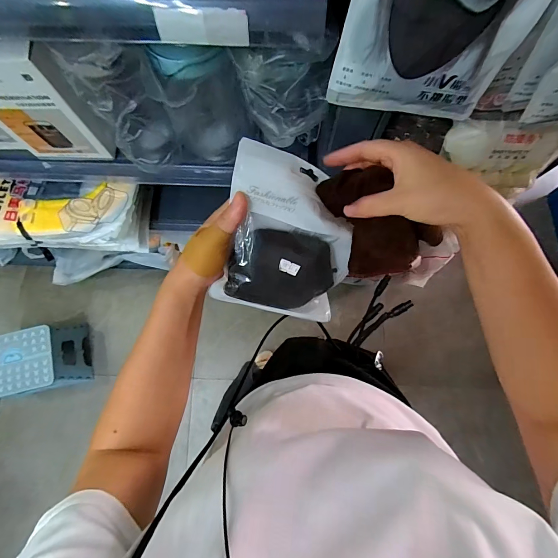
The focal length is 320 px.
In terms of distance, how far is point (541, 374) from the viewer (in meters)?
0.274

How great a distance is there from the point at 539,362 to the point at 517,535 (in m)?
0.144

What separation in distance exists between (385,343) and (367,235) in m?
1.186

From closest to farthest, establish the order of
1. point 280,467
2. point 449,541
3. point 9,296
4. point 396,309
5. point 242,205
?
point 449,541
point 280,467
point 242,205
point 396,309
point 9,296

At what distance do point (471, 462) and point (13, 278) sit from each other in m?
1.910

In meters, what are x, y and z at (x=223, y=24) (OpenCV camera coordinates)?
(-0.056, -0.255, 0.323)

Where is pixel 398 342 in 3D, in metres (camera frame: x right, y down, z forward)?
(0.508, 0.268, 1.369)

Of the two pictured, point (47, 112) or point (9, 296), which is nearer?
point (47, 112)

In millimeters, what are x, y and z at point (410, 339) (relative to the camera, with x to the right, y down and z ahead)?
(545, 253, 1339)

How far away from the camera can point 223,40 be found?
0.334 meters

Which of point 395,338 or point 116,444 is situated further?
point 395,338

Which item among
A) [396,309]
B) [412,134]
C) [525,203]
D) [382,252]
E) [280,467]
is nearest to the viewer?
[280,467]

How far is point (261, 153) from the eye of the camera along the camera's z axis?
27.6 centimetres

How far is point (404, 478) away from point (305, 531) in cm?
7.0

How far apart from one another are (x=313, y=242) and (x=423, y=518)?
0.760 feet

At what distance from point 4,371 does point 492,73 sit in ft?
4.704

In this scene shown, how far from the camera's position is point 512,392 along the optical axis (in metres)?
0.294

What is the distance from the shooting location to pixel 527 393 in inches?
11.13

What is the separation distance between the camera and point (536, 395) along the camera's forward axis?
27.7 centimetres

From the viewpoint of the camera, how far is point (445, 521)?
7.31 inches

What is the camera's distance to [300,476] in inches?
8.44

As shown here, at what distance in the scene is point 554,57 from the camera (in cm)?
29.8

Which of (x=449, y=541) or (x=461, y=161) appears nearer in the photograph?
(x=449, y=541)
